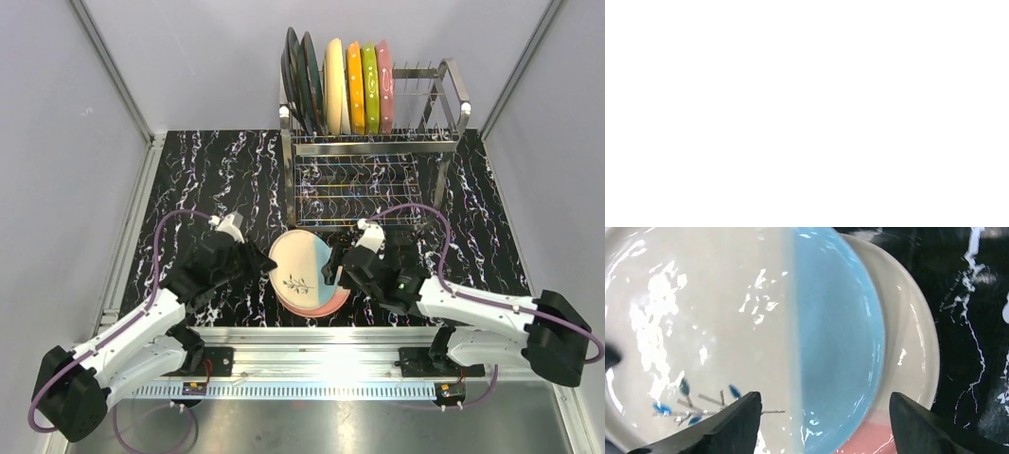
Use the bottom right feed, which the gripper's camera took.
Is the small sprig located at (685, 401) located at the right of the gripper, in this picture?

no

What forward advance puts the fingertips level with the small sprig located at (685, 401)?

3.0 centimeters more.

